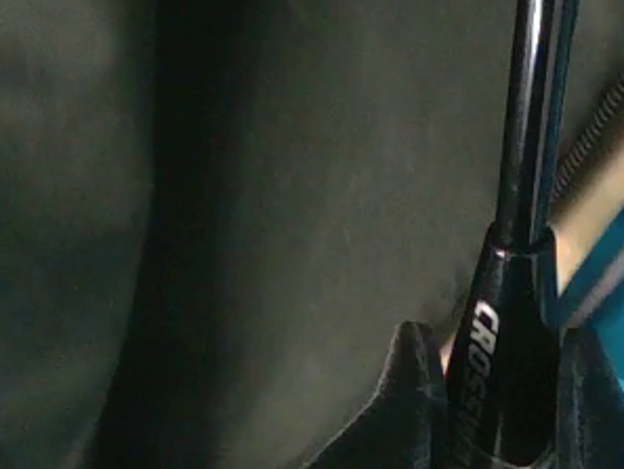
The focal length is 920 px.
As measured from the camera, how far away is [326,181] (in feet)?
0.597

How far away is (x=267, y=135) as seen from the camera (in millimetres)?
184

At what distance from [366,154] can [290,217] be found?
30 millimetres

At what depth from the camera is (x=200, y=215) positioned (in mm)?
209

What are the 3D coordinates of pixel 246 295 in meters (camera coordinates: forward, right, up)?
(0.218, -0.014, -0.014)

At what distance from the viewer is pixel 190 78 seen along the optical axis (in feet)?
0.603

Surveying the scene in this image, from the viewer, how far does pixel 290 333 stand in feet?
0.715

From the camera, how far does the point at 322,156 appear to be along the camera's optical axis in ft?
0.587

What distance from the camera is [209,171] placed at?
19.8cm

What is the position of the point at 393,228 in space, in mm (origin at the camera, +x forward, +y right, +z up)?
(177, 16, 1)

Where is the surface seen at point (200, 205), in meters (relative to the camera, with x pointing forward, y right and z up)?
(0.206, -0.023, 0.006)

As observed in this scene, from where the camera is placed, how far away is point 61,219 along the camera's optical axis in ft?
0.577

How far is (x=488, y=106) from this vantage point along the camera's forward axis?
143 millimetres
